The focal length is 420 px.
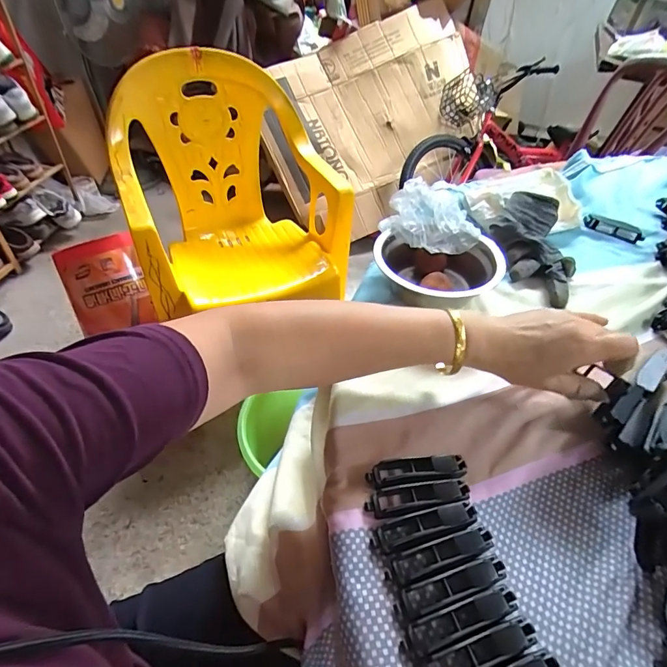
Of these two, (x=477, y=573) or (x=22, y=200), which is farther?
(x=22, y=200)

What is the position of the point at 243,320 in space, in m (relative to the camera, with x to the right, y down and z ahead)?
(-0.066, -0.010, 0.311)

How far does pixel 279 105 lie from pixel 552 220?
100.4 cm

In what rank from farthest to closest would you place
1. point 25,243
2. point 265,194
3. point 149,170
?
1. point 149,170
2. point 265,194
3. point 25,243

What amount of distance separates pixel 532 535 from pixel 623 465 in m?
0.107

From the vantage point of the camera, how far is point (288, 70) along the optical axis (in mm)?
2147

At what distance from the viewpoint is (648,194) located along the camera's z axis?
675 mm

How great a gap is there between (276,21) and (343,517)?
2696 mm

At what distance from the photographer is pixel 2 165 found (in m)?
1.817

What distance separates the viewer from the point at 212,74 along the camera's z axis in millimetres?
1243

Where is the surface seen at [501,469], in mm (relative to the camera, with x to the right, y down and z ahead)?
(134, 108, 333)

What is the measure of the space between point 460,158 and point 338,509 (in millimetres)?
2118

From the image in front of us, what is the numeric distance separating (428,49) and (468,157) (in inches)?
23.24

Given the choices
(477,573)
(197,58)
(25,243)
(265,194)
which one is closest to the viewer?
(477,573)

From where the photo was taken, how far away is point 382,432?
0.353 m

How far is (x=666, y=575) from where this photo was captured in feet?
0.906

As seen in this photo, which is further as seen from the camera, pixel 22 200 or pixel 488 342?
pixel 22 200

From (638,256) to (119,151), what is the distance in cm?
114.9

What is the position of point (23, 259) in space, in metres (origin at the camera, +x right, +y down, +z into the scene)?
(-1.327, -0.317, 1.799)

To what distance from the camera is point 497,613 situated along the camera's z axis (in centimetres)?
25.6

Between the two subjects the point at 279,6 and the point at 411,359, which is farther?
the point at 279,6

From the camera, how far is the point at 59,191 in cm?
206.0

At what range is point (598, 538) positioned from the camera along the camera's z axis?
30.3 cm
